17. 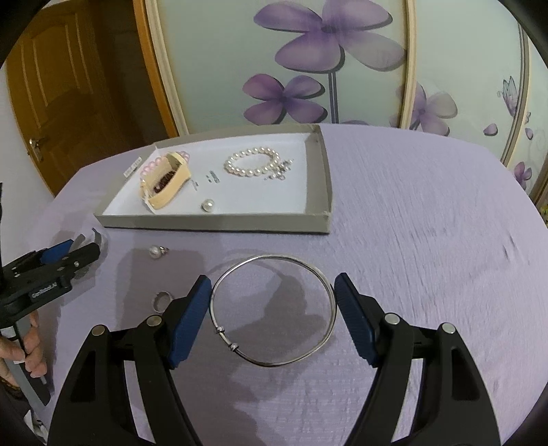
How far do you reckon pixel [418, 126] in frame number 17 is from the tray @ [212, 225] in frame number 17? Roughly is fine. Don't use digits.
Eight hundred forty-nine millimetres.
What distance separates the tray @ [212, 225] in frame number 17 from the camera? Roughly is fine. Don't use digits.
One hundred eighty-nine millimetres.
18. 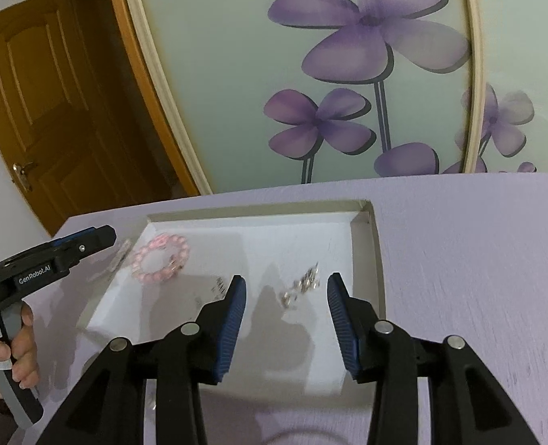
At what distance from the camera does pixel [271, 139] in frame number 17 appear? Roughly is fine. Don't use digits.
Three hundred eight millimetres.
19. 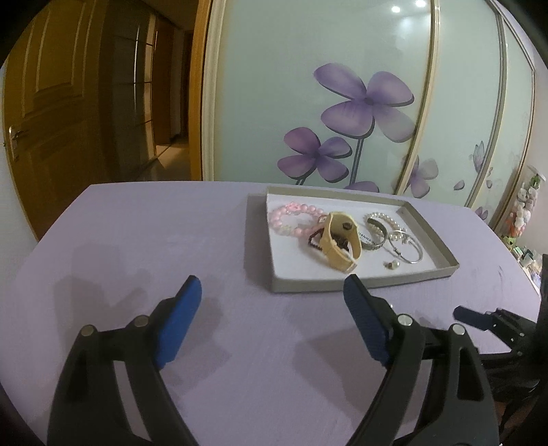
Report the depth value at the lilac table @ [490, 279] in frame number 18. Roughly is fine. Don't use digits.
One hundred fifty-three millimetres.
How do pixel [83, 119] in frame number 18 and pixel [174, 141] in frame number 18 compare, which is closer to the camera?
Pixel [174, 141] in frame number 18.
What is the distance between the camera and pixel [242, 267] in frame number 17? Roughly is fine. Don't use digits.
One hundred seventy-one millimetres.
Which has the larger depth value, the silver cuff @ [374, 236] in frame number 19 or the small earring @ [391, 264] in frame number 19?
The silver cuff.
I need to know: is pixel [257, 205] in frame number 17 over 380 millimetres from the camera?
Nope.
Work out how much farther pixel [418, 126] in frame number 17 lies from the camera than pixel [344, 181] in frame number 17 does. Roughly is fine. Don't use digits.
Three hundred ninety-two millimetres.
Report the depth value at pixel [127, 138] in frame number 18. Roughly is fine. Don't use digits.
One thousand five hundred thirty-two millimetres.
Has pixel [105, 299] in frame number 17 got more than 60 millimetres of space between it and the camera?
Yep.
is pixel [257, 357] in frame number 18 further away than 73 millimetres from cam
Yep.
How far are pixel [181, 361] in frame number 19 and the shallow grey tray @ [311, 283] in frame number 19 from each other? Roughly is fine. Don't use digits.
One hundred forty-four millimetres.
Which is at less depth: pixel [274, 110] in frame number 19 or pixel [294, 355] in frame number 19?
Pixel [294, 355] in frame number 19.
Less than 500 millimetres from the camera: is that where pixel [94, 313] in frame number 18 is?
Yep.
